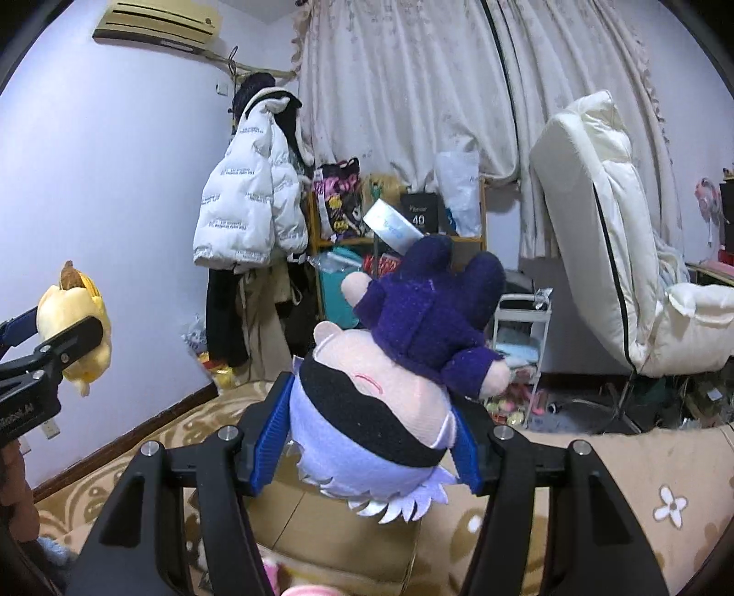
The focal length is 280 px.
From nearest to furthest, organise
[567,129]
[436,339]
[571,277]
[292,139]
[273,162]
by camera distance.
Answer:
1. [436,339]
2. [567,129]
3. [571,277]
4. [273,162]
5. [292,139]

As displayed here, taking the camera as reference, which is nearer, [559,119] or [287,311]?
[559,119]

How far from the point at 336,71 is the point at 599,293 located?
1.478m

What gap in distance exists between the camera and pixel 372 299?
0.099 m

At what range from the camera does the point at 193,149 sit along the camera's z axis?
3.529 ft

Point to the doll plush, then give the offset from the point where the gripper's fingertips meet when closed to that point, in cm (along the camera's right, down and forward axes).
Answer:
[395, 390], offset (0.8, -1.0, -4.4)

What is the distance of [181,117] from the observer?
95.7 cm

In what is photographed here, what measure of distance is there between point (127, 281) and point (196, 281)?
1.199 feet

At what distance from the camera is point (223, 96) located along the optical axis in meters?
1.142

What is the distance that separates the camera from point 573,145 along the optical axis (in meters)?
0.448

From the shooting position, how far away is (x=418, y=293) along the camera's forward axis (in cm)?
9.2

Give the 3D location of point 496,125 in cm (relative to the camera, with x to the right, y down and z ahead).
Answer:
(53.9, -73.7, 90.5)

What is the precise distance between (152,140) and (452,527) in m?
1.628

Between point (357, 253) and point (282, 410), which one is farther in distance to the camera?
point (357, 253)

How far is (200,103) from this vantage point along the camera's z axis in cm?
103.0

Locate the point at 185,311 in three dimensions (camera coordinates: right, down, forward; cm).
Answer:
(-85.3, 3.2, 114.6)

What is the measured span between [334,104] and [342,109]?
0.094m

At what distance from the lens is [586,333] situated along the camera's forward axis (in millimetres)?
1059
